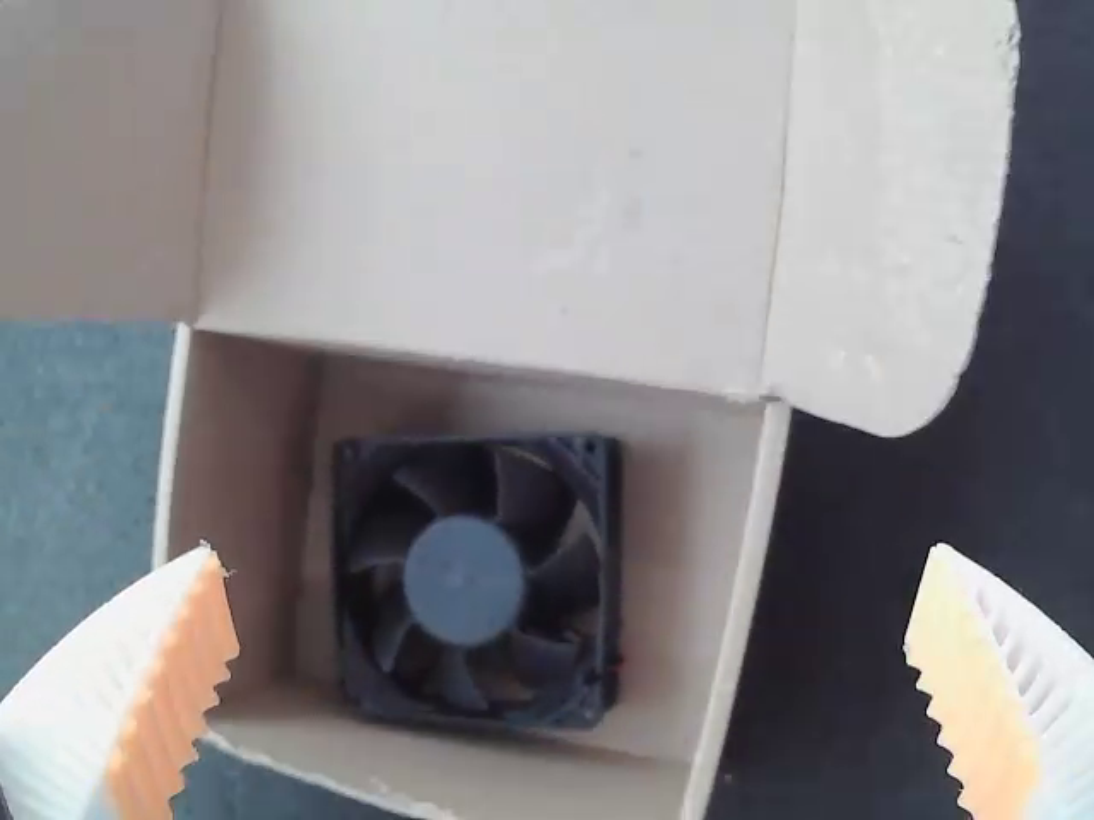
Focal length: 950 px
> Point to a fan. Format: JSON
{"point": [470, 583]}
